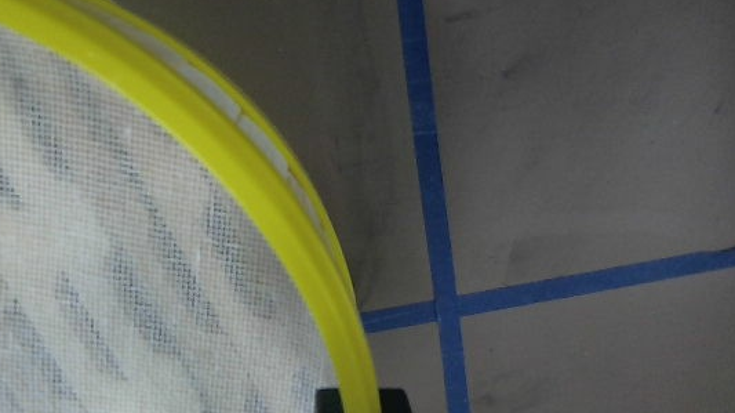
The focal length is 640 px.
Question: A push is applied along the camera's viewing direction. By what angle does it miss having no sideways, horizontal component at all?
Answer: 16°

